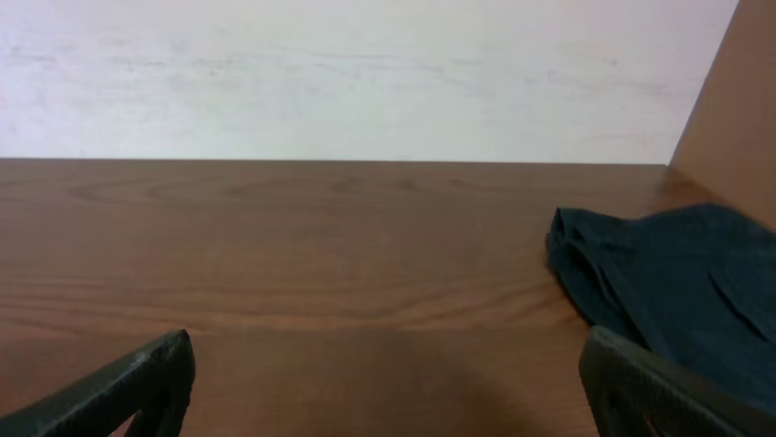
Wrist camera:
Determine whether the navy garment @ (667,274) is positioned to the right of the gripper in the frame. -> Yes
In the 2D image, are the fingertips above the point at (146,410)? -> Yes
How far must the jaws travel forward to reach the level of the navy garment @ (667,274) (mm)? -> 229
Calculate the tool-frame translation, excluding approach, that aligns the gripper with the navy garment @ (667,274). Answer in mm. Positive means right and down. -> (254, 123)
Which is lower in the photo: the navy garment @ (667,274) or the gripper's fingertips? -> The gripper's fingertips
